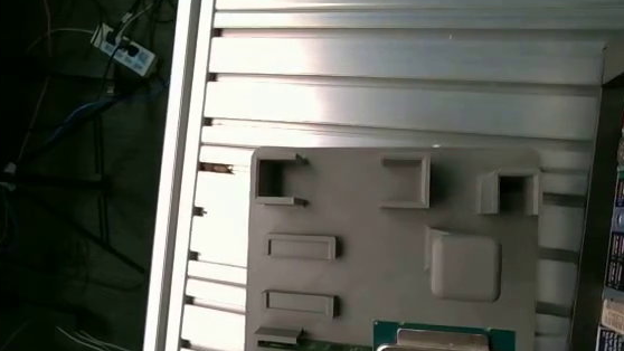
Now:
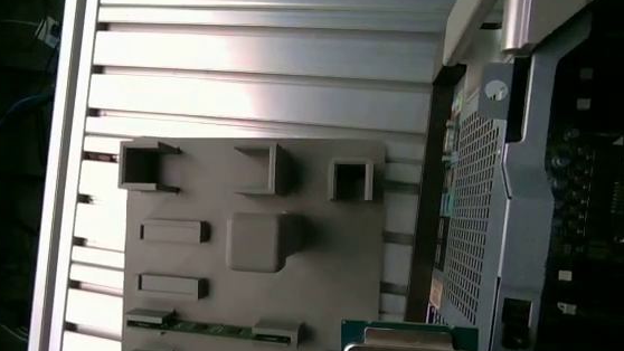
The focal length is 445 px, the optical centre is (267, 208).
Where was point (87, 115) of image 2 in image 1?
[203, 125]
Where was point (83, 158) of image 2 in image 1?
[198, 169]
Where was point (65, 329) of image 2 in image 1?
[181, 346]
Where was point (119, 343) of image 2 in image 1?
out of view
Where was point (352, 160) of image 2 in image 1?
[517, 172]
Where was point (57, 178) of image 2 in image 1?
[172, 189]
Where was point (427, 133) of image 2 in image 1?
[595, 140]
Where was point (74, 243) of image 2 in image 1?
[189, 257]
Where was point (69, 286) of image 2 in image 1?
[185, 302]
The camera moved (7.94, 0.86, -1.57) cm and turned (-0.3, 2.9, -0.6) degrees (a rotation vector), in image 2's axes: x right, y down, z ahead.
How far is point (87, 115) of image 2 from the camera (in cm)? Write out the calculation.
In image 1: (203, 125)
Lens distortion: small
Corrected for the turn = (203, 125) rotated by (0.3, -2.9, 0.6) degrees = (181, 121)
Shift in x = 181 - 87 = 94 px
Pixels from centre = 181 - 267 = -86 px
Depth = (focal length × move right - pixels from centre × move ahead) / shift = (445 × 7.94 - (-86) × (-1.57)) / 94 = (3533.3 - 135.02) / 94 = 3398.28 / 94 = 36.2 cm
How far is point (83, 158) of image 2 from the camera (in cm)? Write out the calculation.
In image 1: (198, 169)
Lens distortion: small
Corrected for the turn = (198, 169) rotated by (0.3, -2.9, 0.6) degrees = (175, 165)
Shift in x = 175 - 83 = 92 px
Pixels from centre = 175 - 267 = -92 px
Depth = (focal length × move right - pixels from centre × move ahead) / shift = (445 × 7.94 - (-92) × (-1.57)) / 92 = (3533.3 - 144.44) / 92 = 3388.86 / 92 = 36.8 cm
